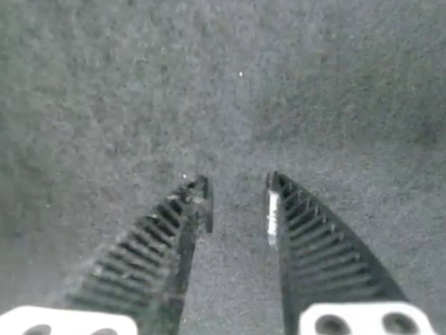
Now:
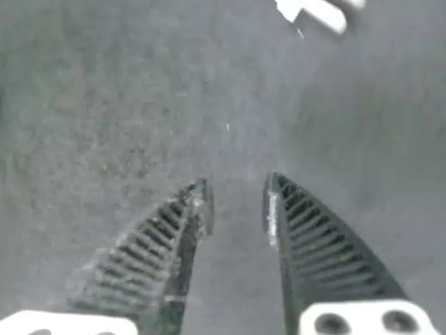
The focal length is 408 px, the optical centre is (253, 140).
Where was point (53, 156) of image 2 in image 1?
[49, 150]
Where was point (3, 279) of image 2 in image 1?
[48, 287]
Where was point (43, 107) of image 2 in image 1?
[19, 97]
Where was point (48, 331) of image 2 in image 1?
on the gripper
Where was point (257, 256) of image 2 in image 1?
hidden
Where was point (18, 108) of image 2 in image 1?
out of view
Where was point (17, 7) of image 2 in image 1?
out of view
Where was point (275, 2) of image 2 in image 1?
out of view
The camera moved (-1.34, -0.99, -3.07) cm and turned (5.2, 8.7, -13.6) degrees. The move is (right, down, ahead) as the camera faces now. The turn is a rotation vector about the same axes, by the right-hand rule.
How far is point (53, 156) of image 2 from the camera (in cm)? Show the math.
Match in image 1: (49, 150)
Lens distortion: small
With the camera's turn undone = (49, 150) rotated by (-5.2, -8.7, 13.6) degrees = (-36, 129)
Disparity in x = -36 - 53 = -89 px
Pixels from centre = -36 - 253 = -289 px
Depth = (focal length * move right - pixels from centre * move ahead) / disparity = (408 * (-1.34) - (-289) * (-3.07)) / (-89) = (-546.72 - 887.23) / (-89) = -1433.95 / (-89) = 16.1 cm
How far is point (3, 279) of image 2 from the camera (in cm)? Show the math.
Match in image 1: (48, 287)
Lens distortion: small
With the camera's turn undone = (48, 287) rotated by (-5.2, -8.7, 13.6) degrees = (-85, 279)
Disparity in x = -85 - 3 = -88 px
Pixels from centre = -85 - 253 = -338 px
Depth = (focal length * move right - pixels from centre * move ahead) / disparity = (408 * (-1.34) - (-338) * (-3.07)) / (-88) = (-546.72 - 1037.66) / (-88) = -1584.38 / (-88) = 18.0 cm
